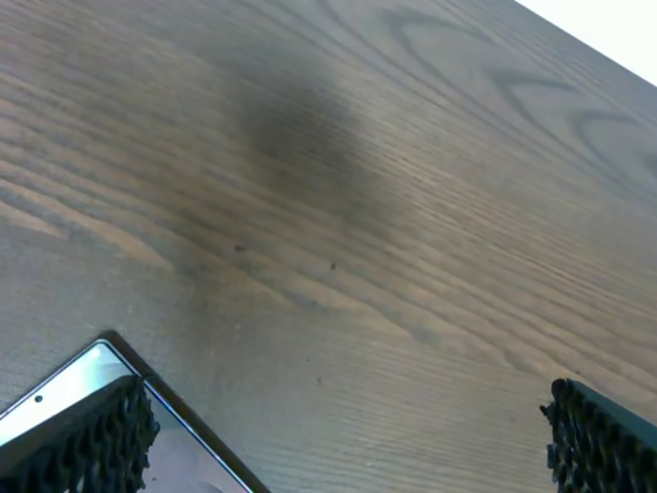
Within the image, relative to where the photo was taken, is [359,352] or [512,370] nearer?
[359,352]

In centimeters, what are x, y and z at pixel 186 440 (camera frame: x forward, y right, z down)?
(25.0, -7.7, 10.6)

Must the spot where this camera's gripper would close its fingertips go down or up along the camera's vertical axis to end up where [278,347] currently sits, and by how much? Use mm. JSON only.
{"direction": "down", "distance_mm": 28}

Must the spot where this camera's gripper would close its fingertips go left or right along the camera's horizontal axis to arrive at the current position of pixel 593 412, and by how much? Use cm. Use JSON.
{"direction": "right", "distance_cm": 4.1}

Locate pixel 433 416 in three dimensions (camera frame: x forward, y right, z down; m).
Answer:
(0.300, 0.072, 0.117)

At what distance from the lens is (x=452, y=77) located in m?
0.38

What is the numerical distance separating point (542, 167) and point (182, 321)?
326 millimetres

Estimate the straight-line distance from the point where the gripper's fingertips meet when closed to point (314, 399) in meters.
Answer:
0.19

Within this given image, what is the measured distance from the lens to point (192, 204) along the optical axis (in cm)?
28.2

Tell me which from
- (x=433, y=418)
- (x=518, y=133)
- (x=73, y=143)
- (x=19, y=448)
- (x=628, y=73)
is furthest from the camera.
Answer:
(x=628, y=73)

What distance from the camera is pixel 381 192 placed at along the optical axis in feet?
1.07

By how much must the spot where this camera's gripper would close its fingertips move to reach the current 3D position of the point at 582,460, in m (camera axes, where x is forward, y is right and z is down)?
(-0.015, 0.041, 0.007)

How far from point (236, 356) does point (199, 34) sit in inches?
8.51

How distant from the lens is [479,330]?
0.33 meters

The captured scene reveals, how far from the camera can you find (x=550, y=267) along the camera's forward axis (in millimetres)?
365

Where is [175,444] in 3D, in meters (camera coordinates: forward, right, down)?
(0.248, -0.082, 0.108)

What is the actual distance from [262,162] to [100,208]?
0.10 metres

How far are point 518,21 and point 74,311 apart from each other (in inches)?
17.73

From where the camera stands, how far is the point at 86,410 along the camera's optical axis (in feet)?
0.27

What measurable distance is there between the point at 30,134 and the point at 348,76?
211 mm

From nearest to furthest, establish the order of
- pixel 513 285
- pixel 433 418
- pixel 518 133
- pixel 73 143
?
pixel 73 143
pixel 433 418
pixel 513 285
pixel 518 133

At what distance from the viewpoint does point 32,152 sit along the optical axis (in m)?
0.26

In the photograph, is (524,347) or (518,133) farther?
(518,133)

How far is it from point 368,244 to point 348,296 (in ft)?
0.13

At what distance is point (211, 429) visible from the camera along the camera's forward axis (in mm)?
256

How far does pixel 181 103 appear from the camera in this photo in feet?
0.97

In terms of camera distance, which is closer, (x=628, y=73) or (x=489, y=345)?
(x=489, y=345)
